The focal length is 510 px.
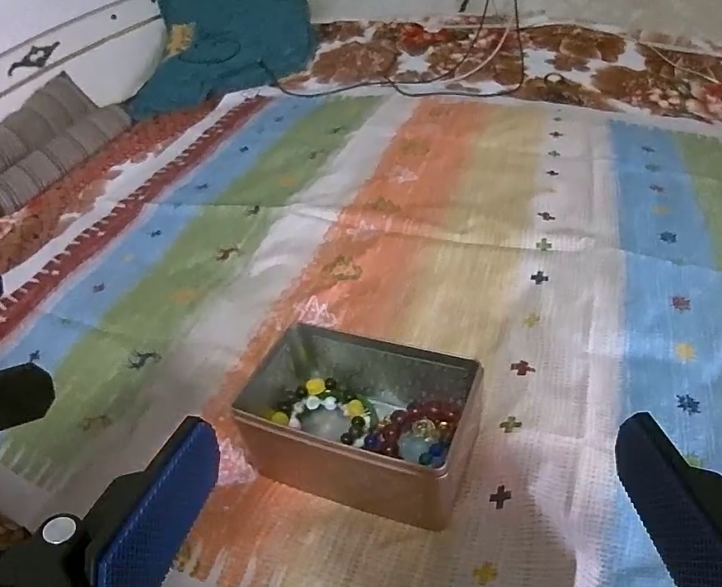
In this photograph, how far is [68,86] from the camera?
3.026 ft

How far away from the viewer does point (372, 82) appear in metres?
0.94

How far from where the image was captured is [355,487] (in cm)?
29.5

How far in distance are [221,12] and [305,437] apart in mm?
1165

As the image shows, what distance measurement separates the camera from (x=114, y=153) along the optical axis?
2.789 feet

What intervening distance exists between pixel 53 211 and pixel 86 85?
49.4 centimetres

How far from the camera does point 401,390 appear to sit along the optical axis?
1.192 ft

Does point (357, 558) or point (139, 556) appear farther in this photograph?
point (357, 558)

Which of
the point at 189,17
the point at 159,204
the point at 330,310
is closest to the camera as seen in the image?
the point at 330,310

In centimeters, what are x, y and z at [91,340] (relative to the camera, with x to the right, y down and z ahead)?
(-27.7, 4.8, 46.6)

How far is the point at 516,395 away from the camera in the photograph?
14.39 inches

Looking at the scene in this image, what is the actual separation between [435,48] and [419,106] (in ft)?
1.00

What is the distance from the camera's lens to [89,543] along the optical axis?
70mm

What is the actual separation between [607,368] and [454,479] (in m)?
0.17

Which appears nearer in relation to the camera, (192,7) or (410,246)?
(410,246)

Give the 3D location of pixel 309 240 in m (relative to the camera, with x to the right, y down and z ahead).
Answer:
(-0.057, -0.058, 0.555)

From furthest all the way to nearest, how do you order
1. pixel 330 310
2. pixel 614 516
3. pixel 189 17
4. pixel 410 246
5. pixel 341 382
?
pixel 189 17 > pixel 410 246 > pixel 330 310 > pixel 341 382 > pixel 614 516

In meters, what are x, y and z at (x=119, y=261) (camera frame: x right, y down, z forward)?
(-0.300, -0.038, 0.575)

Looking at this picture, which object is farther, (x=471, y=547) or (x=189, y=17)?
(x=189, y=17)

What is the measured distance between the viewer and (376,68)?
99.2cm

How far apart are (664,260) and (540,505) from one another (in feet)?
1.02

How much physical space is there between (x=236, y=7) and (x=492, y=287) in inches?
41.33

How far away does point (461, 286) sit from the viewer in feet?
1.56
